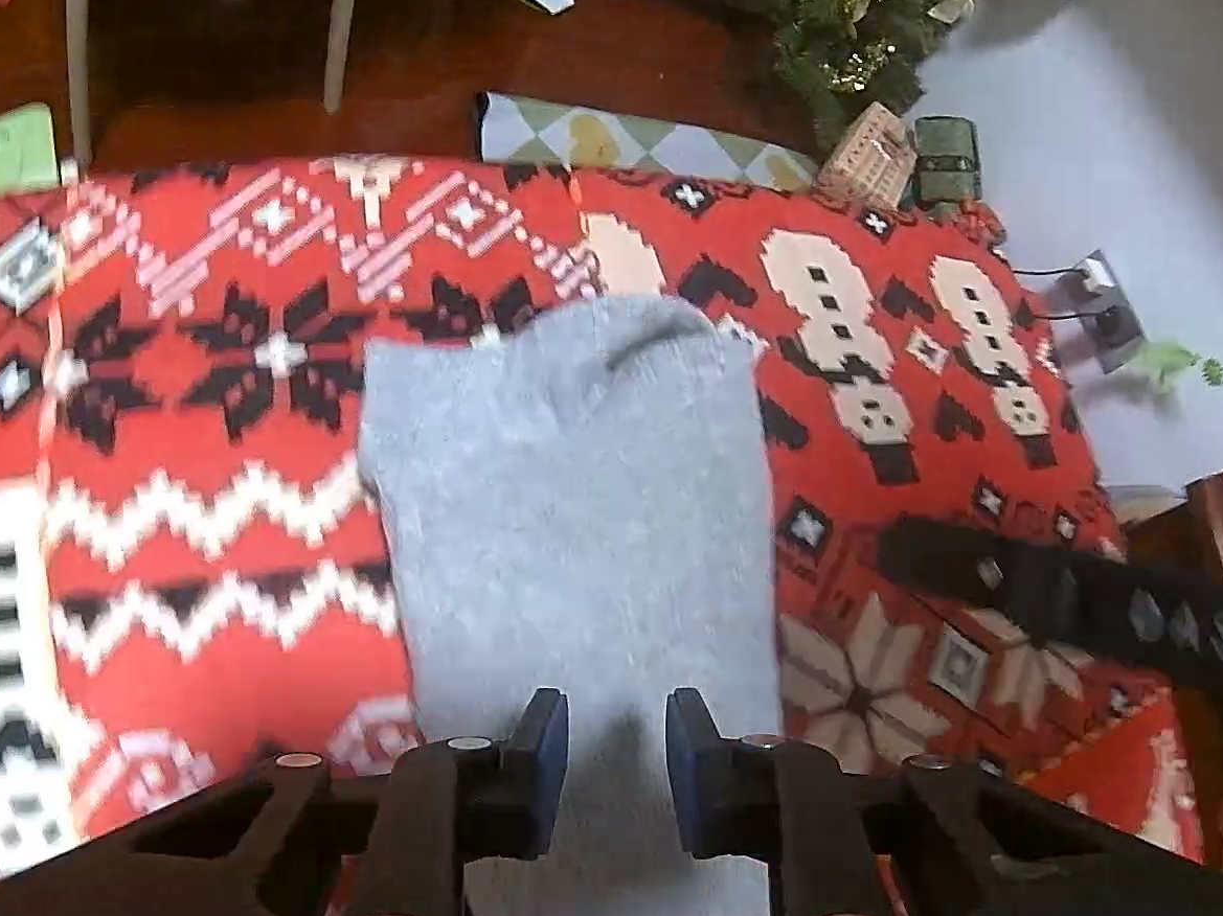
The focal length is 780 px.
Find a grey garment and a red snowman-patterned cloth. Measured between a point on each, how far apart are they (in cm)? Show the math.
Grey garment: pixel (570, 484), depth ≈ 24.2 cm
Red snowman-patterned cloth: pixel (88, 546), depth ≈ 20.3 cm
Difference across the image ≈ 15.2 cm
Depth difference = 24.2 - 20.3 = 3.9 cm
Distance = √(difference across the image² + depth difference²) = √(15.2² + 3.9²) = 15.7 cm
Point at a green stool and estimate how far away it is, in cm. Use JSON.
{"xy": [6, 159], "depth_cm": 37.4}
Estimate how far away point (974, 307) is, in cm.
43.1
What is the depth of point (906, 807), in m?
0.089
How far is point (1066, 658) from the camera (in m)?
0.362
